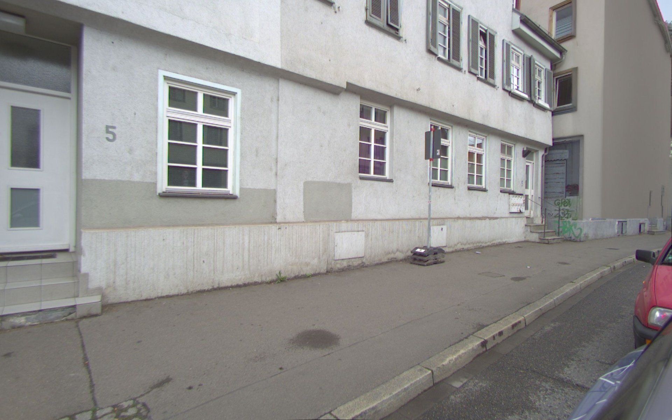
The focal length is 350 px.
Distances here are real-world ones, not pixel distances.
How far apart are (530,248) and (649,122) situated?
11.2m

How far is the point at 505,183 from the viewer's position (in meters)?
11.9

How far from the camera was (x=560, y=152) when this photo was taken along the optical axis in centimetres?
1391

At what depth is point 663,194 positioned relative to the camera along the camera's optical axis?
54.9 feet

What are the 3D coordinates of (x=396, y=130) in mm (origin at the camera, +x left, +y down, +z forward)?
(-1493, -1672, 8005)

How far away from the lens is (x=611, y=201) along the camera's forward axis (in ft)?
46.5

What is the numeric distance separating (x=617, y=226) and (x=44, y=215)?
18.4 metres

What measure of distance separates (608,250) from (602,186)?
5.06m

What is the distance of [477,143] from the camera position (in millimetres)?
10637

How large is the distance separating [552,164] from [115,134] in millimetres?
15389

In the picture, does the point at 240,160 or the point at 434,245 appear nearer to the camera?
the point at 240,160

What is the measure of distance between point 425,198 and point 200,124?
224 inches

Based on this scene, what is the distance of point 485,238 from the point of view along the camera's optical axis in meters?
10.6

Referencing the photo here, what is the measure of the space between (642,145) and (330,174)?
637 inches

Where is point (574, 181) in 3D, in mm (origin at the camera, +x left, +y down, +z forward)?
(-9452, -922, 13513)

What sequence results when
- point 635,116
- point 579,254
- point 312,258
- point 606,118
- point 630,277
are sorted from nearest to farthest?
1. point 312,258
2. point 630,277
3. point 579,254
4. point 606,118
5. point 635,116

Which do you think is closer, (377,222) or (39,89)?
(39,89)

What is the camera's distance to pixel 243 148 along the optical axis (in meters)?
5.66

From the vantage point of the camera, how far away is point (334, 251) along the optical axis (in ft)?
22.1

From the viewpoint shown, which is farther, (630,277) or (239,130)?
(630,277)

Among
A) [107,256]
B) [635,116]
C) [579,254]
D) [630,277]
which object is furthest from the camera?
[635,116]

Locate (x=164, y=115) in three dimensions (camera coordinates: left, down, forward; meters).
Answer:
(2.39, -1.25, 4.97)

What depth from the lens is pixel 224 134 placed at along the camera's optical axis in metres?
5.58
